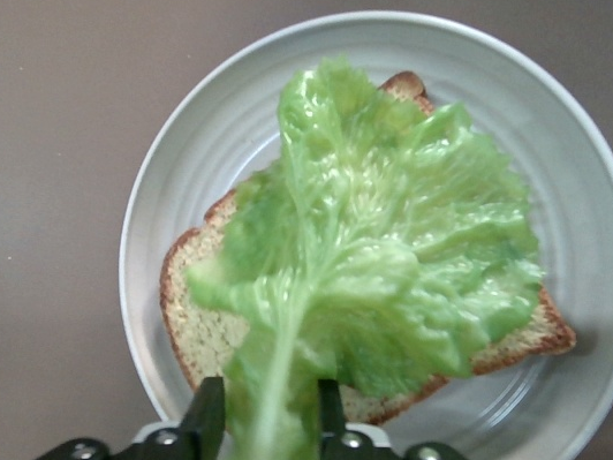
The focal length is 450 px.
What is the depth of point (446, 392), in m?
0.170
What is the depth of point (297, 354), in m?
0.144
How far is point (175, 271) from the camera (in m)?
0.196
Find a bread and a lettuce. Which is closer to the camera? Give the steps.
Bread: pixel (204, 336), depth: about 18.9 cm
Lettuce: pixel (376, 258), depth: about 14.3 cm
Compare the depths: 14.3 < 18.9
Closer: lettuce
